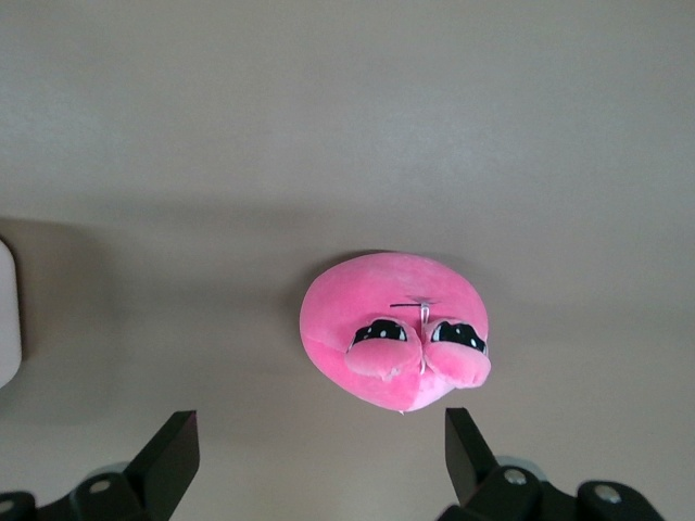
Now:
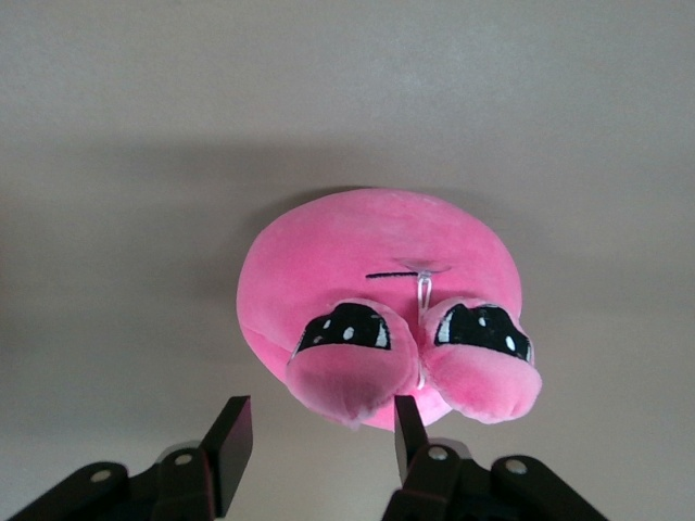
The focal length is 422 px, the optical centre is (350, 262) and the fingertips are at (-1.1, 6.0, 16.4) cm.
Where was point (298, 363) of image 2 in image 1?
[355, 348]
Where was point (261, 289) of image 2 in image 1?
[323, 312]
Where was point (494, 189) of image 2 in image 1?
[472, 254]
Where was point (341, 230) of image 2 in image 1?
[374, 278]
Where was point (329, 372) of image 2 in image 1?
[374, 351]
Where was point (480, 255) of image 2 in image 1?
[459, 296]
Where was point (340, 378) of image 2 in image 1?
[380, 354]
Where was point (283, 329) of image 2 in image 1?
[338, 337]
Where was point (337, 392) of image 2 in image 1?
[379, 361]
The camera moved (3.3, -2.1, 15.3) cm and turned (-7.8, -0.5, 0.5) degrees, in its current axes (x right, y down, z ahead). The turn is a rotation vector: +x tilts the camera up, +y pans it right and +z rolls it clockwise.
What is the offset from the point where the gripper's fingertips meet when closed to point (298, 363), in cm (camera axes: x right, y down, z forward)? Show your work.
Match in image 1: (355, 348)
Lens distortion: small
With the camera's turn undone = (355, 348) rotated by (7.8, 0.5, -0.5) degrees = (359, 289)
Disparity in y = 289 − 363 = -74 px
Pixels from centre = 289 − 262 = 27 px
Depth = (focal length × move down − pixels from centre × move ahead) ÷ disparity = (422 × (-2.1) − 27 × 15.3) ÷ (-74) = (-886.2 − 413.1) ÷ (-74) = -1299.3 ÷ (-74) = 17.6 cm
Right of the camera = (x − centre x) × depth ÷ focal length = (298 − 350) × 17.6 ÷ 422 = -2.2 cm
Down from the camera = (y − centre y) × depth ÷ focal length = (363 − 262) × 17.6 ÷ 422 = 4.2 cm
From the fingertips = (right, down, depth) − fingertips = (-2.2, 4.2, 17.6) − (-1.1, 6.0, 16.4) = (-1.1, -1.8, 1.2) cm
Between the fingers? maybe
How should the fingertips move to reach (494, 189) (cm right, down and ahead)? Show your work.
Match in image 1: (472, 254)
Lens distortion: small
With the camera's turn undone = (472, 254) rotated by (7.8, 0.5, -0.5) degrees = (477, 195)
Disparity in x = 477 − 494 = -17 px
Pixels from centre = 477 − 350 = 127 px
Depth = (focal length × move right − pixels from centre × move ahead) ÷ disparity = (422 × 3.3 − 127 × 15.3) ÷ (-17) = (1392.6 − 1943.1) ÷ (-17) = -550.5 ÷ (-17) = 32.4 cm
Right of the camera = (x − centre x) × depth ÷ focal length = (494 − 350) × 32.4 ÷ 422 = 11.1 cm
Down from the camera = (y − centre y) × depth ÷ focal length = (189 − 262) × 32.4 ÷ 422 = -5.6 cm
From the fingertips = (right, down, depth) − fingertips = (11.1, -5.6, 32.4) − (-1.1, 6.0, 16.4) = (12.2, -11.6, 16.0) cm
Between the fingers? no
